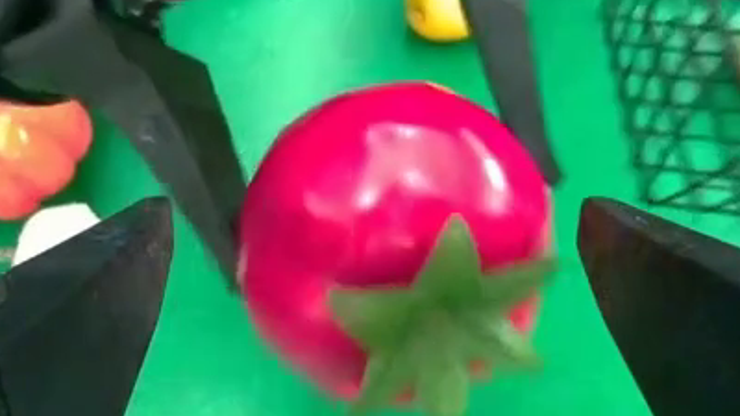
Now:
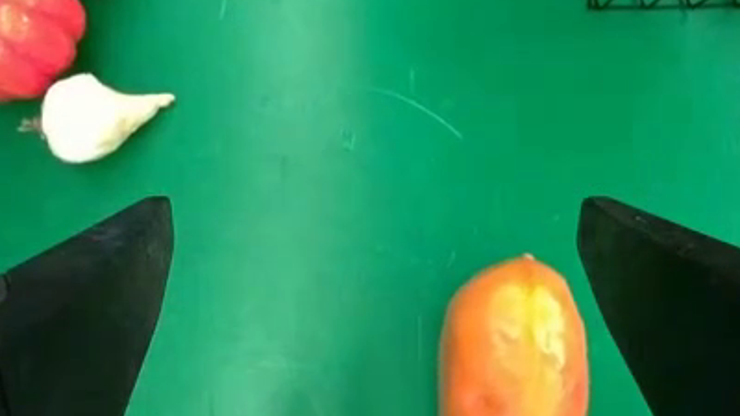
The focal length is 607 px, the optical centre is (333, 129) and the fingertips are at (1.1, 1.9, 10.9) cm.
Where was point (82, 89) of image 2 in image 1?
[70, 218]
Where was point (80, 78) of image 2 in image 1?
[72, 207]
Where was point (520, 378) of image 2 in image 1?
out of view
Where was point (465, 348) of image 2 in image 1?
out of view
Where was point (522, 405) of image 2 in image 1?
out of view
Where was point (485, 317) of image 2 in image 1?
out of view
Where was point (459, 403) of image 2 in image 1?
out of view
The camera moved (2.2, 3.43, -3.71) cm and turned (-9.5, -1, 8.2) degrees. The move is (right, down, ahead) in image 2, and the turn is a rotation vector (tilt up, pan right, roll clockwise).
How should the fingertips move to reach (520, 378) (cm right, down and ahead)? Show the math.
Match in image 1: out of view, so can't triangulate
Depth ≈ 22.4 cm
Right of the camera = (x − centre x) × depth ÷ focal length = (520 − 333) × 22.4 ÷ 607 = 6.9 cm
Down from the camera = (y − centre y) × depth ÷ focal length = (378 − 129) × 22.4 ÷ 607 = 9.2 cm
From the fingertips = (right, down, depth) − fingertips = (6.9, 9.2, 22.4) − (1.1, 1.9, 10.9) = (5.8, 7.3, 11.5) cm
If I closed now, would that point be between the fingertips? no
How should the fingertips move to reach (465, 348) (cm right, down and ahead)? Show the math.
Match in image 1: out of view, so can't triangulate
Depth ≈ 23.8 cm
Right of the camera = (x − centre x) × depth ÷ focal length = (465 − 333) × 23.8 ÷ 607 = 5.2 cm
Down from the camera = (y − centre y) × depth ÷ focal length = (348 − 129) × 23.8 ÷ 607 = 8.6 cm
From the fingertips = (right, down, depth) − fingertips = (5.2, 8.6, 23.8) − (1.1, 1.9, 10.9) = (4.1, 6.7, 12.9) cm
If I closed now, would that point be between the fingertips? no
